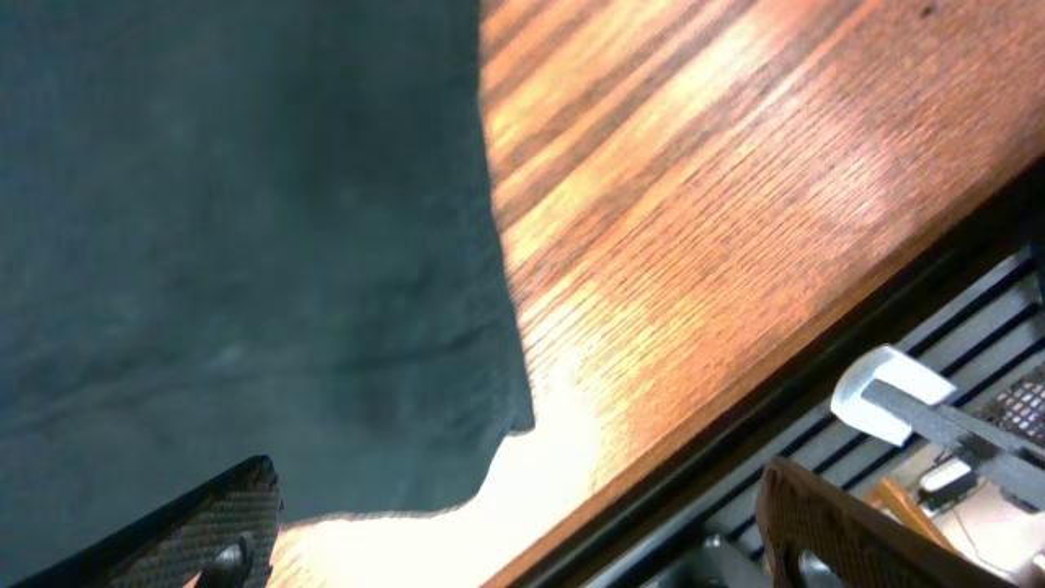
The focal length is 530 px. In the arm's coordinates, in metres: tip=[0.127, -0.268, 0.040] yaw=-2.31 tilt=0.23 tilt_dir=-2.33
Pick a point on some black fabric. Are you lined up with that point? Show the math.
Black fabric: at (255, 304)
Going straight down, the gripper lands at: (475, 335)
Error right in the image: about -0.052 m
Error up in the image: about 0.015 m
Image right, in the arm's axes = (cos(yaw), sin(yaw)) = (cos(-2.31), sin(-2.31)) = (-0.674, -0.739)
Image up, in the arm's axes = (-sin(yaw), cos(yaw)) = (0.739, -0.674)
Move = error right * image right + error up * image up = -0.052 * (-0.674, -0.739) + 0.015 * (0.739, -0.674) = (0.046, 0.028) m
Goal = tip + move = (0.127, -0.268) + (0.046, 0.028) = (0.173, -0.240) m
Length of the move = sqrt(0.046^2 + 0.028^2) = 0.054 m
Lined up (within 0.02 m)? 0.054 >= 0.02, so no
